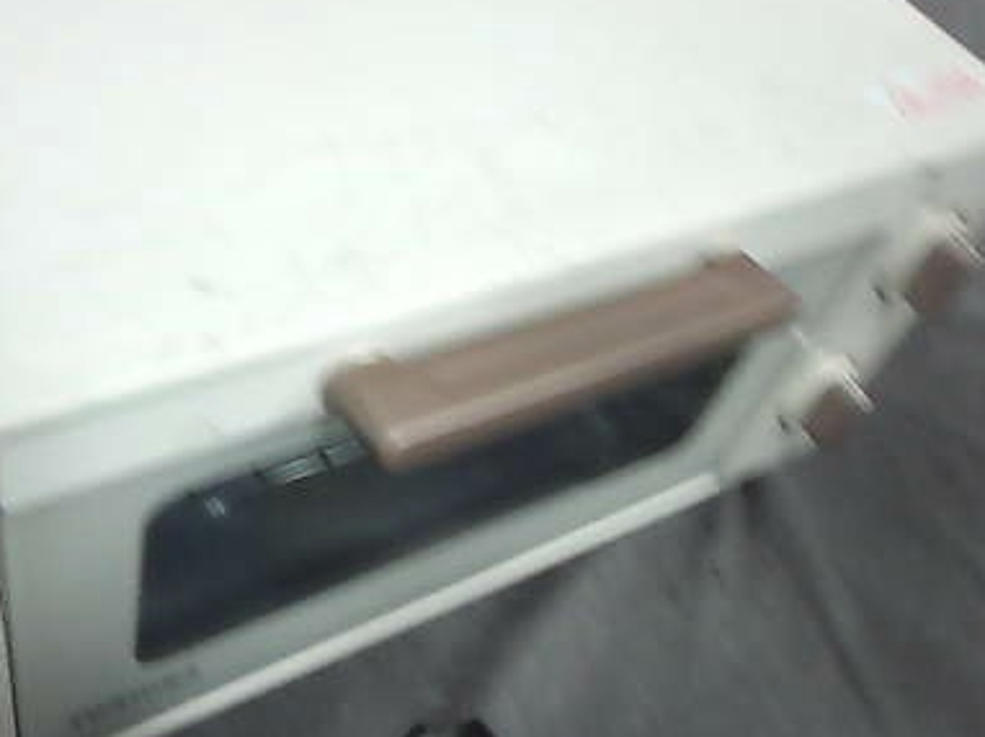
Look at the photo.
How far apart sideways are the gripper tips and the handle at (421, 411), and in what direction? Left by 6 millimetres
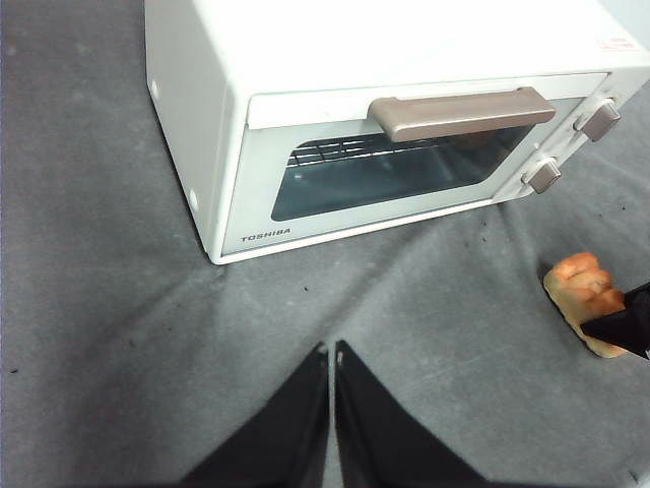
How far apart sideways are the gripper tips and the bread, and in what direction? Right by 243 millimetres
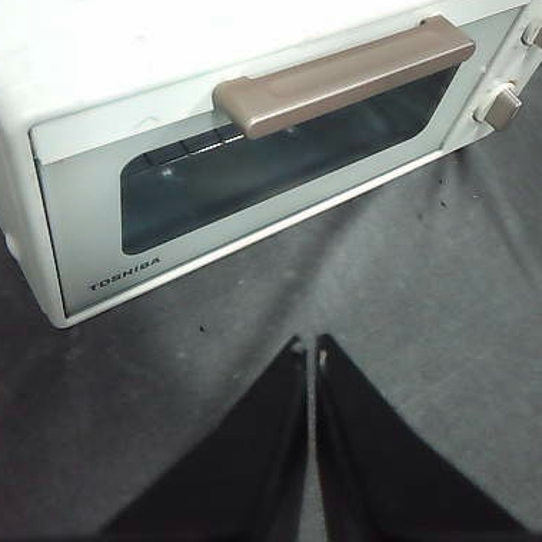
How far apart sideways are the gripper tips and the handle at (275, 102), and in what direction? Left by 16 millimetres
